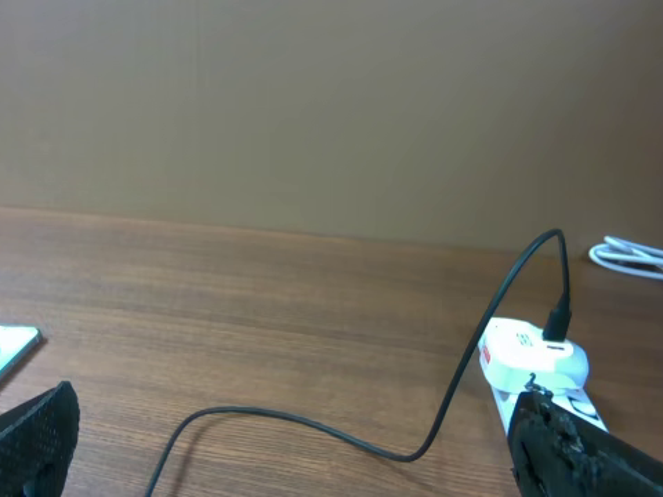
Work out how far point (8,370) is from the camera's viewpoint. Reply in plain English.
Looks like 0.34 m.
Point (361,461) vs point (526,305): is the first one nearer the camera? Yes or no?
Yes
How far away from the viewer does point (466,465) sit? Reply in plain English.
Roughly 0.31 m.
